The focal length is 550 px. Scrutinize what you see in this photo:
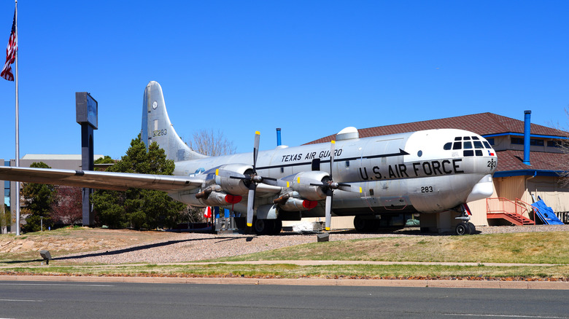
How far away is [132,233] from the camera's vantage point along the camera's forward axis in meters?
32.8

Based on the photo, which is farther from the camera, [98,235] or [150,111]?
[150,111]

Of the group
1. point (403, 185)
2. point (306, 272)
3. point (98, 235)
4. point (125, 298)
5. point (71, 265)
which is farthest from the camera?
point (98, 235)

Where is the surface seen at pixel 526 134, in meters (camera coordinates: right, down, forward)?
(15.50, -1.61, 35.38)

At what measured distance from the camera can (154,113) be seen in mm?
41750

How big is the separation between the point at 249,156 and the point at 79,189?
30101 millimetres

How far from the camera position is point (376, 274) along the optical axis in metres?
15.1

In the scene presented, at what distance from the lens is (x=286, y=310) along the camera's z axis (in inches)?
374

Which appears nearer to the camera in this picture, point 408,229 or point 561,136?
point 408,229

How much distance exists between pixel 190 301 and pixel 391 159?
17143mm

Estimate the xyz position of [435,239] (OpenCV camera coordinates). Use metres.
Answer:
(5.82, 3.08, 21.31)

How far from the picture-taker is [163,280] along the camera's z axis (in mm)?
15781

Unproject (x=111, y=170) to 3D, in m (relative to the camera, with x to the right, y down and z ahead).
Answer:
(-12.97, 0.85, 41.31)

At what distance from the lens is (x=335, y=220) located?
4091cm

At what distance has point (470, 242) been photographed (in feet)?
65.1

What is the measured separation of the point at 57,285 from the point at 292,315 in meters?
8.57

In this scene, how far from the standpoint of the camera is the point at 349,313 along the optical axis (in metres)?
9.09

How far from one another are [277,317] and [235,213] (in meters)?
25.7

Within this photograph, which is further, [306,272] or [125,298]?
[306,272]

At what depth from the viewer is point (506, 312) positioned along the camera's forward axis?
28.7 ft

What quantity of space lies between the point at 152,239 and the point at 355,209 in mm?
11271

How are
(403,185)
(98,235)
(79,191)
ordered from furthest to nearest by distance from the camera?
(79,191), (98,235), (403,185)

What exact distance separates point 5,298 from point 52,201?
168 ft
